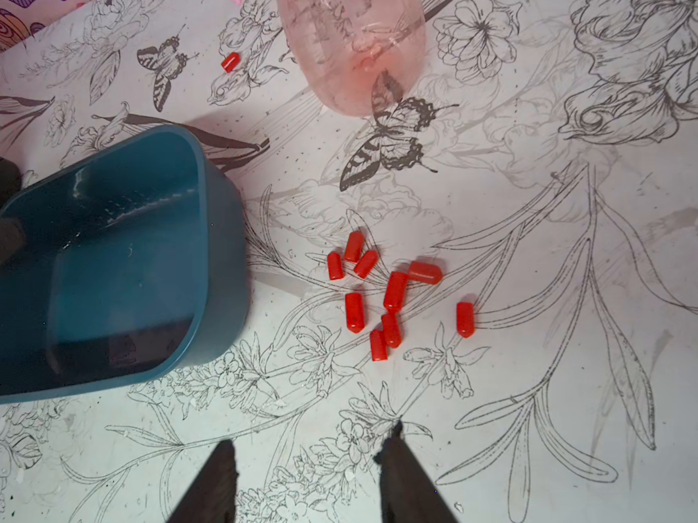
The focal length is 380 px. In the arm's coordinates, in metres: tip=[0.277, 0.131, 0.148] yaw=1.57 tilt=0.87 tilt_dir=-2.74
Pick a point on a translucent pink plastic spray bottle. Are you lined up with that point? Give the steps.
Translucent pink plastic spray bottle: at (349, 5)
Spot straight below the gripper: (412, 418)
Error right in the picture: about -0.002 m
Error up in the picture: about 0.196 m
Picture right, in the arm's axes = (cos(yaw), sin(yaw)) = (cos(1.57), sin(1.57)) = (0.001, 1.000)
Picture up, in the arm's axes = (-sin(yaw), cos(yaw)) = (-1.000, 0.001)
Move = error right * picture right + error up * picture up = -0.002 * (0.001, 1.000) + 0.196 * (-1.000, 0.001) = (-0.196, -0.002) m
Goal = tip + move = (0.277, 0.131) + (-0.196, -0.002) = (0.081, 0.129) m
Length of the move = sqrt((-0.196)^2 + (-0.002)^2) = 0.196 m
Lined up (within 0.02 m)? 0.196 >= 0.02, so no
